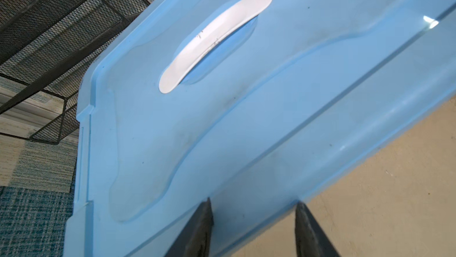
1. Suppose someone pokes the blue lid so it slides right in the picture; does it go toward the centre or away from the centre of the frame?
Away from the centre.
2. In a nearest-first ordering of the blue lid and the white handle by distance from the camera, would placing the white handle second be wrong or correct?
Correct.
3. In this photo, which edge of the blue lid faces toward the white handle: left or right?
Left.
4. If the camera's far clipping plane were pulled steadily inward, which of the blue lid or the white handle would get clipped first?
The white handle.
